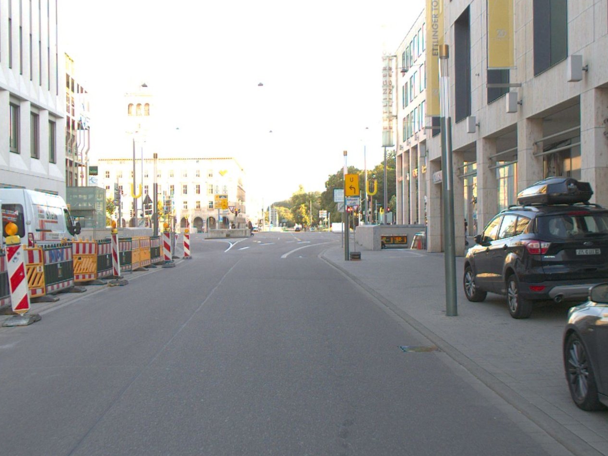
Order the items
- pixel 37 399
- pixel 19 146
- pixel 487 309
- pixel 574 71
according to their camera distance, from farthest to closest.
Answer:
pixel 19 146
pixel 574 71
pixel 487 309
pixel 37 399

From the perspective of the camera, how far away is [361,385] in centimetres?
774

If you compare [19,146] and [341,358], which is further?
[19,146]

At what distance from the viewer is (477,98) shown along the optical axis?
28.4 metres

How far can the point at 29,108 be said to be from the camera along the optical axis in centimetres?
3250

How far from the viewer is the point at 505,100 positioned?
24.9 metres

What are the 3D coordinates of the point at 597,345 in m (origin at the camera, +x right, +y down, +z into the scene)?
(2.29, 0.87, 6.12)

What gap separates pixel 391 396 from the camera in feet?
24.1

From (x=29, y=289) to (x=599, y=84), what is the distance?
512 inches

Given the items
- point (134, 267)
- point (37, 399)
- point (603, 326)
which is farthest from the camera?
point (134, 267)

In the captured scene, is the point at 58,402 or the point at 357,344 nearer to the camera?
the point at 58,402

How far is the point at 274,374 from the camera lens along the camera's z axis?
8.25 m

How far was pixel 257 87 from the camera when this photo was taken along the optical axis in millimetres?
48892

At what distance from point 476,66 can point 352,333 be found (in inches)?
755

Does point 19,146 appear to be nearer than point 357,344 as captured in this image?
No

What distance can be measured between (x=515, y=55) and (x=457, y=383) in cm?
1718

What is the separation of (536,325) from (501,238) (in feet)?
6.98

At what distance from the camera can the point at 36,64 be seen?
1325 inches

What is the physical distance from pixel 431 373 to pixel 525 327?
357 cm

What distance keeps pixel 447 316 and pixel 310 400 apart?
6505 millimetres

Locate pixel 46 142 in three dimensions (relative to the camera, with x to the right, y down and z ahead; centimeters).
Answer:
(-1172, -372, 3490)

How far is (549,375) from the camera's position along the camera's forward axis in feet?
26.4

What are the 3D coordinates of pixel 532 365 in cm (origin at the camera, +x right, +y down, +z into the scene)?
(249, 143, 854)
